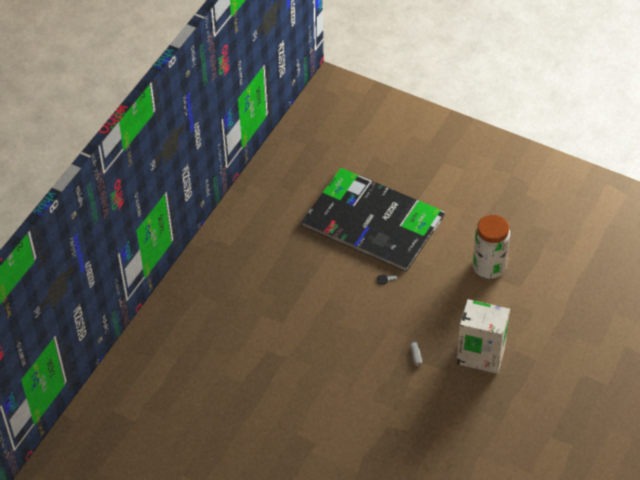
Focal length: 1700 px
i need the depth for the box at [482, 336]
10.2ft
Need depth of the book at [373, 219] from the camera.
11.2ft
Tell me the distance from the camera to the jar at [491, 246].
10.6ft
Tell me whether the spot at pixel [592, 206] is closer to the camera than the spot at pixel [5, 3]. (Y/N)
Y
From where this photo was taken, how far away is the spot at pixel [335, 180]?
11.4ft
Which lies at a shorter distance from the camera: the spot at pixel [122, 257] or the spot at pixel [23, 41]?
the spot at pixel [122, 257]
Find the depth of the spot at pixel [406, 117].
11.8ft
What's the straight distance from the spot at pixel [5, 3] over to the jar at [491, 246]?
7.0ft
